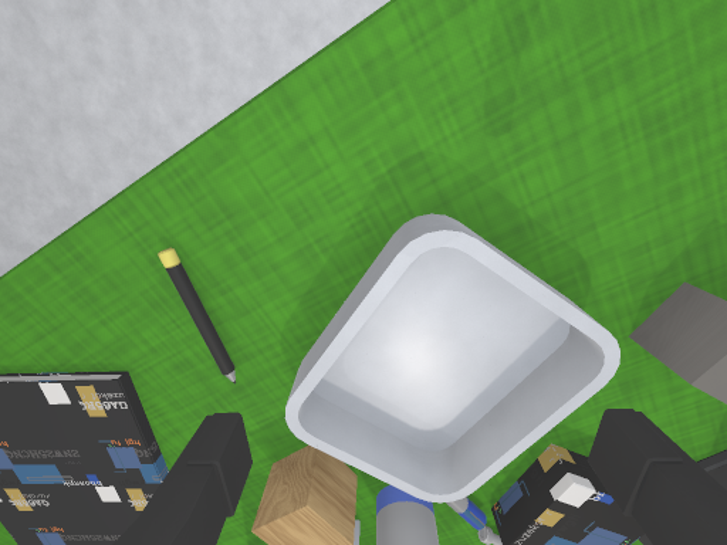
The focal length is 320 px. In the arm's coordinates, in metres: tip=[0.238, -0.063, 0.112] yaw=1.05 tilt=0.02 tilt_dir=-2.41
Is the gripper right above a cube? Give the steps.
Cube: at (308, 501)
Where the gripper would land: (397, 292)
Gap right in the image ≈ -0.058 m
Gap up in the image ≈ -0.128 m
Image right, in the arm's axes = (cos(yaw), sin(yaw)) = (cos(1.05), sin(1.05)) = (0.498, 0.867)
Image up, in the arm's axes = (-sin(yaw), cos(yaw)) = (-0.867, 0.498)
Move = gap right * image right + gap up * image up = -0.058 * (0.498, 0.867) + (-0.128) * (-0.867, 0.498) = (0.082, -0.114) m
Goal = tip + move = (0.238, -0.063) + (0.082, -0.114) = (0.320, -0.177) m
Length of the move = sqrt(0.082^2 + (-0.114)^2) = 0.140 m
Lined up (within 0.02 m)? 0.140 >= 0.02, so no
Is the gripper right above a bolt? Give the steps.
Bolt: at (489, 537)
Where the gripper would land: (397, 292)
Gap right in the image ≈ 0.079 m
Gap up in the image ≈ -0.227 m
Image right, in the arm's axes = (cos(yaw), sin(yaw)) = (cos(1.05), sin(1.05)) = (0.498, 0.867)
Image up, in the arm's axes = (-sin(yaw), cos(yaw)) = (-0.867, 0.498)
Move = gap right * image right + gap up * image up = 0.079 * (0.498, 0.867) + (-0.227) * (-0.867, 0.498) = (0.236, -0.045) m
Goal = tip + move = (0.238, -0.063) + (0.236, -0.045) = (0.474, -0.108) m
Length of the move = sqrt(0.236^2 + (-0.045)^2) = 0.240 m
Lined up (within 0.02 m)? 0.240 >= 0.02, so no
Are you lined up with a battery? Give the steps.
Battery: at (469, 513)
Where the gripper would land: (397, 292)
Gap right in the image ≈ 0.058 m
Gap up in the image ≈ -0.190 m
Image right, in the arm's axes = (cos(yaw), sin(yaw)) = (cos(1.05), sin(1.05)) = (0.498, 0.867)
Image up, in the arm's axes = (-sin(yaw), cos(yaw)) = (-0.867, 0.498)
Move = gap right * image right + gap up * image up = 0.058 * (0.498, 0.867) + (-0.190) * (-0.867, 0.498) = (0.194, -0.044) m
Goal = tip + move = (0.238, -0.063) + (0.194, -0.044) = (0.432, -0.107) m
Length of the move = sqrt(0.194^2 + (-0.044)^2) = 0.199 m
Lined up (within 0.02 m)? 0.199 >= 0.02, so no
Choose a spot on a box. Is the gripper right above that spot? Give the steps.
Box: at (561, 505)
Where the gripper would land: (397, 292)
Gap right in the image ≈ 0.113 m
Gap up in the image ≈ -0.151 m
Image right, in the arm's axes = (cos(yaw), sin(yaw)) = (cos(1.05), sin(1.05)) = (0.498, 0.867)
Image up, in the arm's axes = (-sin(yaw), cos(yaw)) = (-0.867, 0.498)
Move = gap right * image right + gap up * image up = 0.113 * (0.498, 0.867) + (-0.151) * (-0.867, 0.498) = (0.187, 0.023) m
Goal = tip + move = (0.238, -0.063) + (0.187, 0.023) = (0.425, -0.040) m
Length of the move = sqrt(0.187^2 + 0.023^2) = 0.188 m
Lined up (within 0.02 m)? 0.188 >= 0.02, so no
